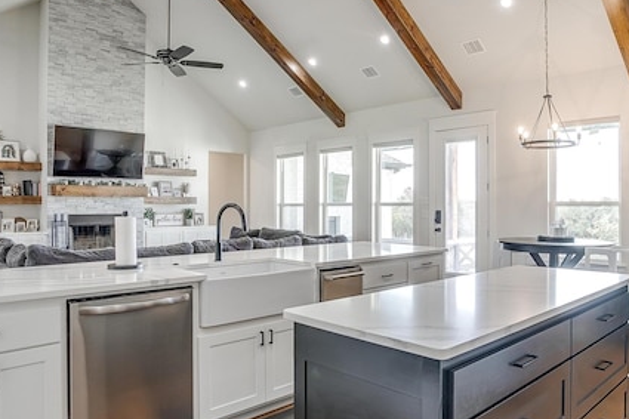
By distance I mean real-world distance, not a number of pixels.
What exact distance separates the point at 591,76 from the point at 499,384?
203 inches

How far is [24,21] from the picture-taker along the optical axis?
7.83 metres

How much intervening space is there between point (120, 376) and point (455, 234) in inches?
209

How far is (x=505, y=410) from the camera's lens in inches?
58.6

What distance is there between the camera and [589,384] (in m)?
1.98

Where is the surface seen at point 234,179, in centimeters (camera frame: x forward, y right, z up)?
(1057, -166, 63)

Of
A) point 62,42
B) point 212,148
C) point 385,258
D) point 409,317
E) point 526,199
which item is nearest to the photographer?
point 409,317

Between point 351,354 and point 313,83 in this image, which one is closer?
point 351,354

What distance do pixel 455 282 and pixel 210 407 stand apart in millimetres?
1498

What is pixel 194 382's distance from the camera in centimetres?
269

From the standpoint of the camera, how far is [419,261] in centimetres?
406

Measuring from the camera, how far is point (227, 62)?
858 centimetres

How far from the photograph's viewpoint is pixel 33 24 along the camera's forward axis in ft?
26.0

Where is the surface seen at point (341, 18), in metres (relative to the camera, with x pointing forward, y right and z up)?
(6.46, 0.36, 2.52)

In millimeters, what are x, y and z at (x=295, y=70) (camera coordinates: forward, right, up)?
(7743, -283, 2182)

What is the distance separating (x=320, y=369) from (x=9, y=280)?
5.61ft

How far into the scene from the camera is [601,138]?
5388mm

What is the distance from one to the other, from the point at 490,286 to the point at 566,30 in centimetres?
419

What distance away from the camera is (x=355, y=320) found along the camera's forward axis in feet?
5.14

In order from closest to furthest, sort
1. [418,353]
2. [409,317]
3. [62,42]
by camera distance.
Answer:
1. [418,353]
2. [409,317]
3. [62,42]

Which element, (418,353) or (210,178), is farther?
(210,178)

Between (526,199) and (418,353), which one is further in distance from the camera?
(526,199)

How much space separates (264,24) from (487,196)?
160 inches
